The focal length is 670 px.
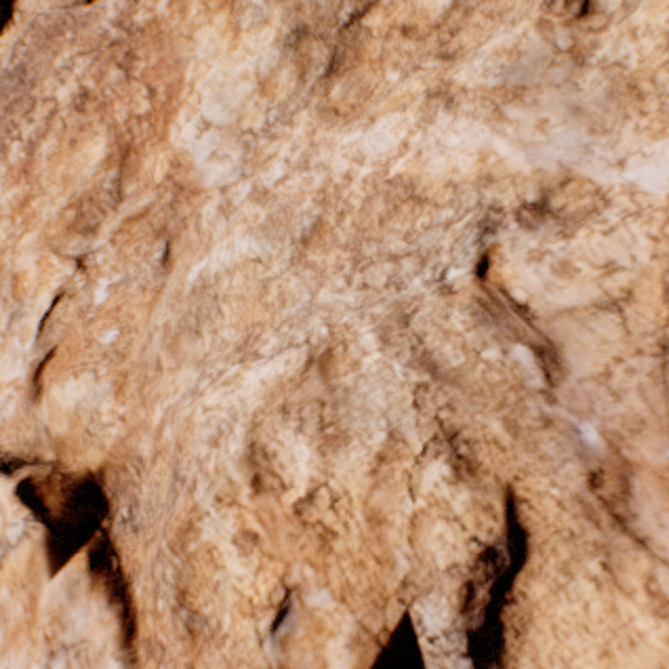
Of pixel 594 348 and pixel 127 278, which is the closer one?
pixel 594 348

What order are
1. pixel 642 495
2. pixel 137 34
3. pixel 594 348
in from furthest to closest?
1. pixel 137 34
2. pixel 594 348
3. pixel 642 495

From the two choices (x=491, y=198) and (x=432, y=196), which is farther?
(x=432, y=196)

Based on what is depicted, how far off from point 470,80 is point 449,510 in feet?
36.9

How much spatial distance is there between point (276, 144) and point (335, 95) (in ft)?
7.44

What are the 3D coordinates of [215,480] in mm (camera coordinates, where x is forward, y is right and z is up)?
(13175, -2243, -2897)

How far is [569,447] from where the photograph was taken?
1108 cm

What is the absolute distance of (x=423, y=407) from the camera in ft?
39.5

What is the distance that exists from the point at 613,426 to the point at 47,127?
21.9 meters

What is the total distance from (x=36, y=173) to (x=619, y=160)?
19.0 meters

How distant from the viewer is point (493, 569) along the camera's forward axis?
10.8 meters

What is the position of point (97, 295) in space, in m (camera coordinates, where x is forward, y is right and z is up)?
(21.57, -7.04, 1.04)

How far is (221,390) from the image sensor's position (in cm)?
1482

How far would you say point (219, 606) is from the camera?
41.5ft

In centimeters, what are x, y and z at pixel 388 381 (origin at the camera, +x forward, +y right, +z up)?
(1266, 107, -95)

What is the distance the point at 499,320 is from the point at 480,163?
4514 mm

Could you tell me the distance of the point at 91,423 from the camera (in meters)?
18.7

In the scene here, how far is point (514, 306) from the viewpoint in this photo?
43.0 feet

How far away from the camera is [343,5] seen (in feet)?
70.3

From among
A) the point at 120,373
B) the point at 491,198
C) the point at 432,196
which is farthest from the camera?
the point at 120,373

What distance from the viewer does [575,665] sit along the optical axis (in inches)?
395

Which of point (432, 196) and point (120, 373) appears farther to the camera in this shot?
point (120, 373)

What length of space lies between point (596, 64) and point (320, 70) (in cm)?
870
